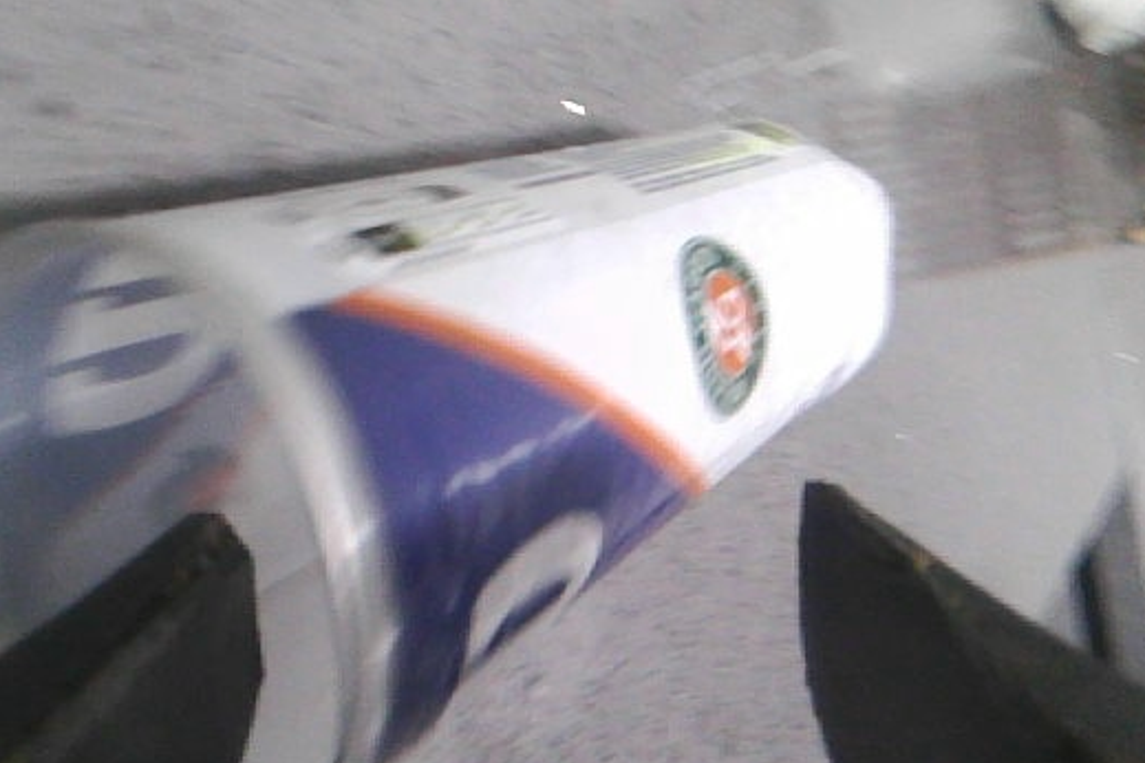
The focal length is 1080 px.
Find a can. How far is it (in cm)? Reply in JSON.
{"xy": [444, 384], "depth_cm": 11.7}
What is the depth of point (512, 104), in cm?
26.8
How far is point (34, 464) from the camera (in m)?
0.154
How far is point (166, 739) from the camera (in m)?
0.090
